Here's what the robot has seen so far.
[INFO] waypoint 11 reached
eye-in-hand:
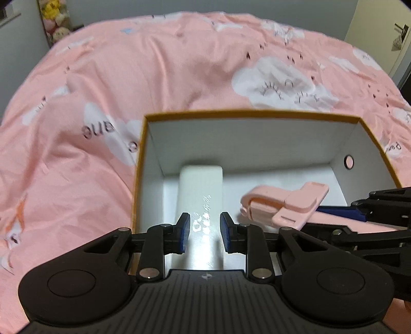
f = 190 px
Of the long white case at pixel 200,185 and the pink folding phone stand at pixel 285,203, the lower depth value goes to the pink folding phone stand.
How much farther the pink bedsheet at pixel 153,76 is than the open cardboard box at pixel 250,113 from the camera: 9 centimeters.
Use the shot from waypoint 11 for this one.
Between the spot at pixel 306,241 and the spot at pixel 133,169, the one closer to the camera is the spot at pixel 306,241.
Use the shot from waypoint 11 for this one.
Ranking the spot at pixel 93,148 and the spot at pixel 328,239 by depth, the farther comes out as the spot at pixel 93,148.
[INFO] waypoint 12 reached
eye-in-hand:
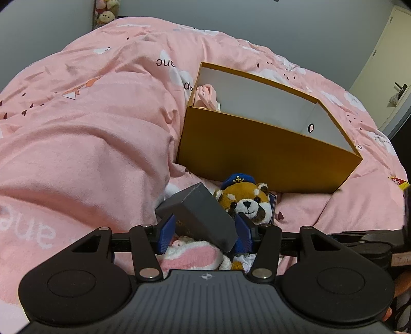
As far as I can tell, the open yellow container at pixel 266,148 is 25 centimeters from the camera.
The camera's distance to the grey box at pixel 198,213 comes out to 17 centimeters.
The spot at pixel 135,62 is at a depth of 37 centimeters.
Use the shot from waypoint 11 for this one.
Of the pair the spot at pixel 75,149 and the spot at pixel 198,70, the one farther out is the spot at pixel 198,70.
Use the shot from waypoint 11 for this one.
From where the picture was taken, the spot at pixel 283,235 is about 9 centimeters away.
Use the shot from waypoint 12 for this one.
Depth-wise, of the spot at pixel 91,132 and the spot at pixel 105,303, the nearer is the spot at pixel 105,303.
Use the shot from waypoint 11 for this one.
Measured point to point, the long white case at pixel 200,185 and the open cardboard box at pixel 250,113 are 10 centimeters apart.
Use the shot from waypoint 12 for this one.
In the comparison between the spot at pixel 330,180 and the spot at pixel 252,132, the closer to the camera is the spot at pixel 252,132.
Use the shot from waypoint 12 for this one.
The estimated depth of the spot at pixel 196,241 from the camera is 18 centimeters.
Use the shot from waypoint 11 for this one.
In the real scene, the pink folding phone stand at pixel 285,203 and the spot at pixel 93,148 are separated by 24 centimeters, point to point.
